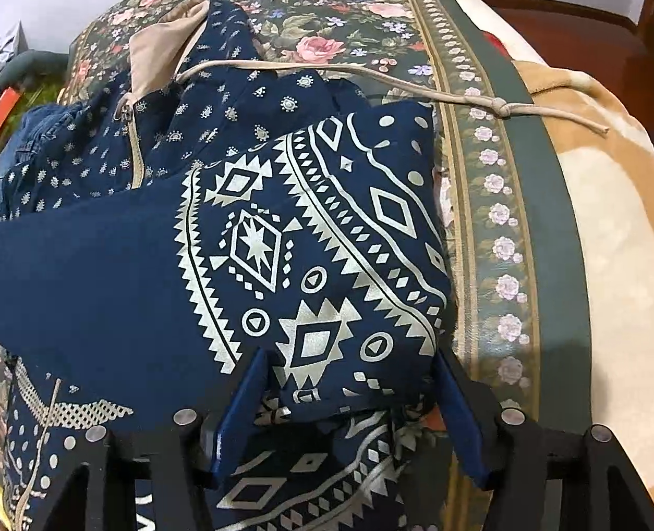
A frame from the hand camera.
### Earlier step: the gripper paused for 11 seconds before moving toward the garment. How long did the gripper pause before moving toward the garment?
It paused for 11 seconds.

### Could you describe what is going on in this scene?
A navy garment with pale geometric patterns, a zipper and a beige drawstring lies on a floral cover. Black gripper parts with blue inner pads reach in from the bottom, close to the fabric. A cream and tan blanket is visible on the right.

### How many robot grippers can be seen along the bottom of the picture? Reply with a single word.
Two

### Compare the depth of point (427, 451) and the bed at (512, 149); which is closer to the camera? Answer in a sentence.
Pretty sure it's point (427, 451).

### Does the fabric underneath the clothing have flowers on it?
Yes, it is decorated with pink and white flowers.

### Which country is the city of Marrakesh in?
Marrakesh is in Morocco.

